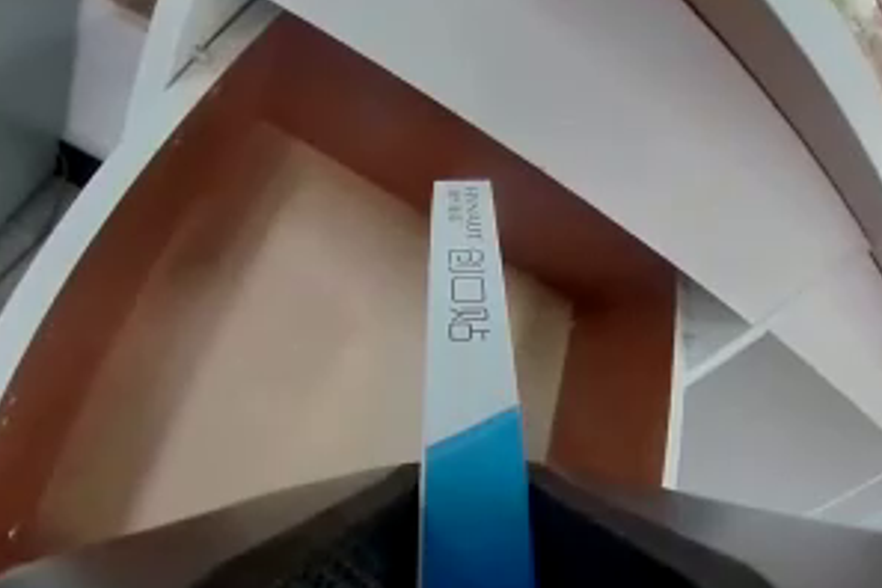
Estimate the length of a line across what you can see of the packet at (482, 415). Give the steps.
True span ≈ 2.2 cm
Edge pixels: (426, 415), (521, 415)
Span in pixels = 521 - 426 = 95 px
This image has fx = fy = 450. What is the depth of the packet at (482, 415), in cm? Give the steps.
Depth = focal length · true span / span in pixels = 450 · 2.2 / 95 = 10.4 cm
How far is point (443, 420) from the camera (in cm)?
10.1
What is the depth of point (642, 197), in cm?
16.6
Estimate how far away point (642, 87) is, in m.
0.14
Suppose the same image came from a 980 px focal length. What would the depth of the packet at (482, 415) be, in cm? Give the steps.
Depth = focal length · true span / span in pixels = 980 · 2.2 / 95 = 22.7 cm
